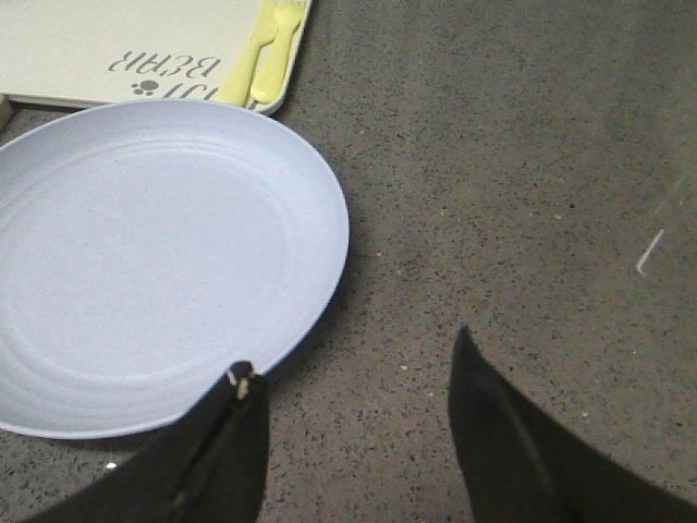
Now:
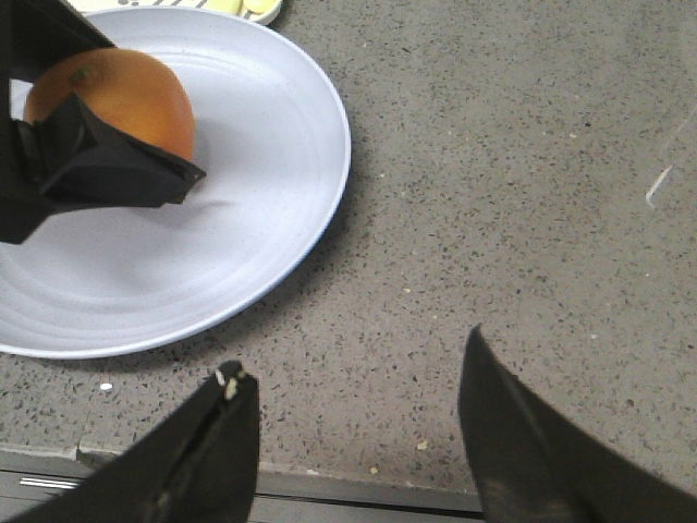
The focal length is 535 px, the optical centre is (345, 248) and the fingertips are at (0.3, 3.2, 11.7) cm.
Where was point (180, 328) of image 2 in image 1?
[182, 408]
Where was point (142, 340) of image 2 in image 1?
[146, 420]
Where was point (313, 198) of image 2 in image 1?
[314, 277]
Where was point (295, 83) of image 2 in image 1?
[296, 167]
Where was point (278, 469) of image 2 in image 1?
out of view
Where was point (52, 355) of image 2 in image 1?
[59, 435]
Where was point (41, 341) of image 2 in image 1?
[49, 420]
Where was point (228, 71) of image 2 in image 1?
[235, 157]
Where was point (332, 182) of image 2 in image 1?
[331, 262]
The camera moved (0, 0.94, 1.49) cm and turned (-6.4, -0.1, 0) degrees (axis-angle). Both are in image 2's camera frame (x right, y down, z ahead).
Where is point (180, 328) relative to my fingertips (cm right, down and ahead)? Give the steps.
Match in image 1: (182, 408)
Lens distortion: small, but there's too little parallax to triangulate reliably
Depth by eye ≈ 22.9 cm
Right of the camera = (x − centre x) × depth ÷ focal length = (180 − 345) × 22.9 ÷ 535 = -7.1 cm
Down from the camera = (y − centre y) × depth ÷ focal length = (328 − 248) × 22.9 ÷ 535 = 3.4 cm
Offset = (right, down, depth) − fingertips = (-7.1, 3.4, 22.9) − (0.3, 3.2, 11.7) = (-7.4, 0.2, 11.2) cm
Would the fingertips close on that exact spot? no
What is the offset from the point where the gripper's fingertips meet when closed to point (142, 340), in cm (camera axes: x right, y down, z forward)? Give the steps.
Match in image 1: (146, 420)
Lens distortion: small
With the camera's turn undone = (146, 420) rotated by (6.4, 0.1, 0) degrees = (153, 356)
Disparity in y = 356 − 340 = 16 px
Pixels from centre = 356 − 248 = 108 px
Depth = (focal length × move down − pixels from centre × move ahead) ÷ disparity = (535 × 0.94 − 108 × 1.49) ÷ 16 = (502.9 − 160.92) ÷ 16 = 341.98 ÷ 16 = 21.4 cm
Right of the camera = (x − centre x) × depth ÷ focal length = (142 − 345) × 21.4 ÷ 535 = -8.1 cm
Down from the camera = (y − centre y) × depth ÷ focal length = (340 − 248) × 21.4 ÷ 535 = 3.7 cm
Offset = (right, down, depth) − fingertips = (-8.1, 3.7, 21.4) − (0.3, 3.2, 11.7) = (-8.4, 0.5, 9.7) cm
Would the fingertips close on that exact spot? no
